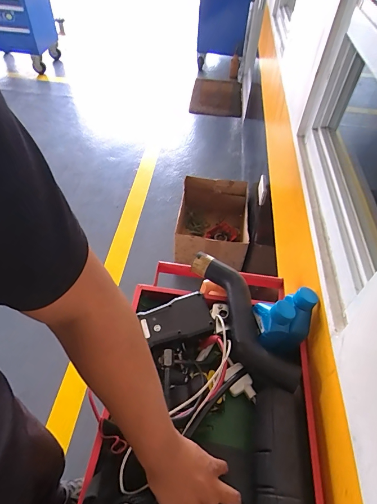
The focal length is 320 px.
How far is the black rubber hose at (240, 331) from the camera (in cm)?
61.6
